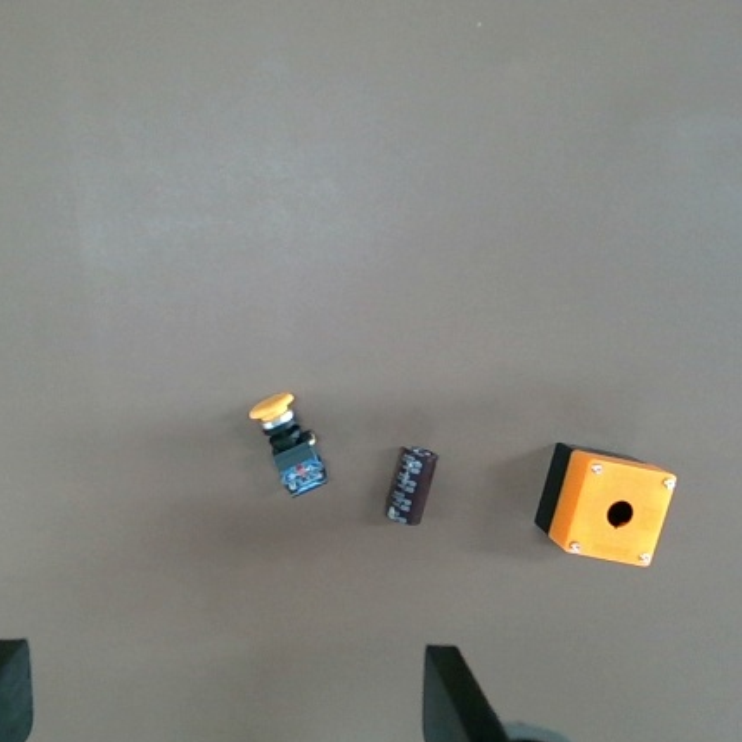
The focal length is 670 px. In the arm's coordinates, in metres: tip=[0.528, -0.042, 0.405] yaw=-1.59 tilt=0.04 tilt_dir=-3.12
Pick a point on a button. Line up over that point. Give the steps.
Button: pixel (289, 448)
Spot straight below the gripper: (258, 420)
Offset right in the picture ≈ 0.024 m
Offset up in the picture ≈ -0.024 m
Picture right, in the arm's axes = (cos(yaw), sin(yaw)) = (cos(-1.59), sin(-1.59)) = (-0.019, -1.000)
Picture up, in the arm's axes = (-sin(yaw), cos(yaw)) = (1.000, -0.019)
Move = offset right * picture right + offset up * picture up = 0.024 * (-0.019, -1.000) + (-0.024) * (1.000, -0.019) = (-0.024, -0.024) m
Target = tip + move = (0.528, -0.042) + (-0.024, -0.024) = (0.504, -0.066) m
Length of the move = sqrt((-0.024)^2 + (-0.024)^2) = 0.034 m
Lined up before the move (within 0.02 m)? 0.034 >= 0.02, so no
